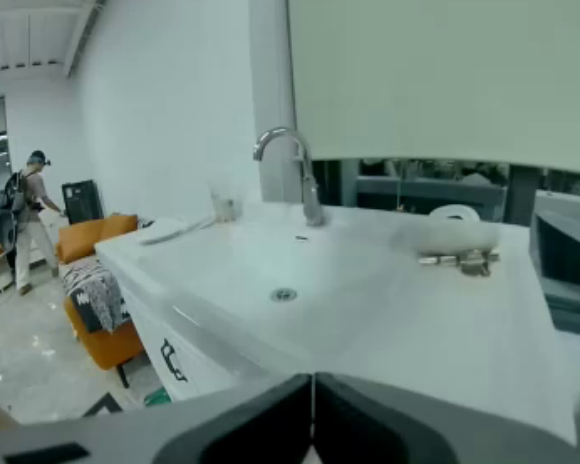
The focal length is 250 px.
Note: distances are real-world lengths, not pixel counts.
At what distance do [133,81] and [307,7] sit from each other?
48.96 inches

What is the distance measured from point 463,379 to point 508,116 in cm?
65.8

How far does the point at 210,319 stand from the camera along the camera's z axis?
0.953 feet

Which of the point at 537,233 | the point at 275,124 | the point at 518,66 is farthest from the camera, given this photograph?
the point at 537,233

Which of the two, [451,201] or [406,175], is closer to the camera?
[451,201]

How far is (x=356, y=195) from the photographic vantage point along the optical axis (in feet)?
4.765

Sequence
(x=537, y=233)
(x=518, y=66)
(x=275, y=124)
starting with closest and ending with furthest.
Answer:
(x=518, y=66)
(x=275, y=124)
(x=537, y=233)

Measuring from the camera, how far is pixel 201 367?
45.8 cm

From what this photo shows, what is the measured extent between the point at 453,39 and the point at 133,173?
195.8 cm

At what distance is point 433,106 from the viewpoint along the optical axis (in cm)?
59.8

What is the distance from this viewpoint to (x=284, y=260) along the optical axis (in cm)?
67.7

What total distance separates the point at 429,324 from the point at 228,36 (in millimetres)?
1038

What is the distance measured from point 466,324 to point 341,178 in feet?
3.422

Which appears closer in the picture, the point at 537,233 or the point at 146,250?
the point at 146,250

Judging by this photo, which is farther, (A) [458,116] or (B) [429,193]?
(B) [429,193]

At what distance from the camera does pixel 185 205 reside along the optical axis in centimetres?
126.8

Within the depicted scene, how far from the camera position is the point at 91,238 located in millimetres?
1831

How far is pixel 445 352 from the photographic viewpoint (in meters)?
0.219

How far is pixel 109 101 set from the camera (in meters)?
1.778

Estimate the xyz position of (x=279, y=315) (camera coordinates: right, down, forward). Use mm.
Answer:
(-24, 173, 507)

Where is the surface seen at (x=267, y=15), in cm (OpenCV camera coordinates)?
(-9.6, -76.7, 75.1)

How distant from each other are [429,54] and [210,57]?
0.777m

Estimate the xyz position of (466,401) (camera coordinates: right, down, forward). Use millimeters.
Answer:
(143, 140, 153)
